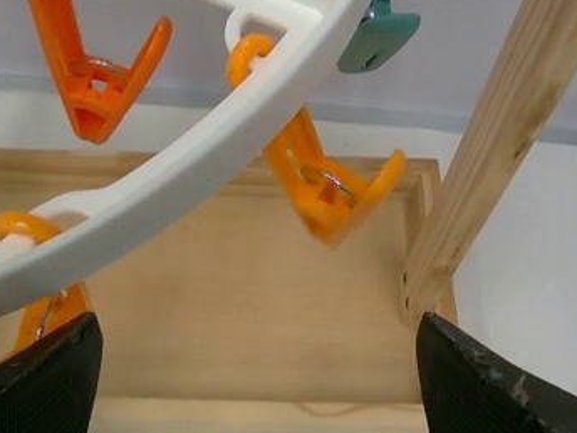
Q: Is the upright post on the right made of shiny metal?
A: No, the post on the right is made of light-coloured wood.
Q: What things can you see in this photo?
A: A white plastic rack with orange clips and a teal clip, a shallow wooden tray, a wooden post and two black gripper fingers.
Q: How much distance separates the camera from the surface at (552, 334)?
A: 56.6cm
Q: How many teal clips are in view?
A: One teal clip.
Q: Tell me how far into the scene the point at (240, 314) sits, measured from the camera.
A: 55.8cm
